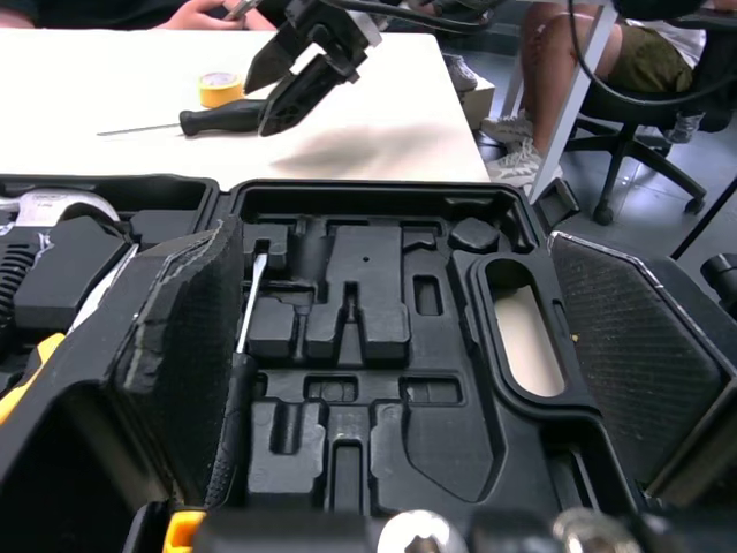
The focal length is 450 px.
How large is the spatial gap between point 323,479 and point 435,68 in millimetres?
475

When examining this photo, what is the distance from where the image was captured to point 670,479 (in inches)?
2.59

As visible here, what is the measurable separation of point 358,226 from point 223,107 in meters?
0.18

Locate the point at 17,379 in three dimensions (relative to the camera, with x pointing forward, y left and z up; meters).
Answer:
(0.194, 0.152, -0.045)

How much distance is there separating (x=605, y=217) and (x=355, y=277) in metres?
1.42

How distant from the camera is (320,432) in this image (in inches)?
7.12

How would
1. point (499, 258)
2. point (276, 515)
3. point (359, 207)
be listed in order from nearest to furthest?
1. point (276, 515)
2. point (499, 258)
3. point (359, 207)

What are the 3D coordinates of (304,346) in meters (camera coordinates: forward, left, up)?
(0.218, 0.031, -0.034)

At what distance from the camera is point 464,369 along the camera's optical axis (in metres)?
0.22

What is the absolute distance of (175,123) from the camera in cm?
39.3

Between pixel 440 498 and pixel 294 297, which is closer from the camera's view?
pixel 440 498

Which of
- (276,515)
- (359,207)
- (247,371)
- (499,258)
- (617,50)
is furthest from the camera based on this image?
(617,50)

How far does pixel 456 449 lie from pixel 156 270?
0.16 metres

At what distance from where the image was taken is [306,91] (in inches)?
12.84

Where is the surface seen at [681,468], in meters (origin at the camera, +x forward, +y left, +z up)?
(0.064, -0.045, -0.028)

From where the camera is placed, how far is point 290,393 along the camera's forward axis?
206mm

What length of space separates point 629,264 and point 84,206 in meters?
0.29

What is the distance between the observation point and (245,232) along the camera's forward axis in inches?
10.38

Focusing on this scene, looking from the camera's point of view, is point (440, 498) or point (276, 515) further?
point (440, 498)

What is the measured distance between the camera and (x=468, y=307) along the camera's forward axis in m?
0.23

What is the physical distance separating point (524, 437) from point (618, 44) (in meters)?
1.29

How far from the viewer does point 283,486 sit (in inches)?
6.49

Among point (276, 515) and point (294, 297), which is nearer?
point (276, 515)
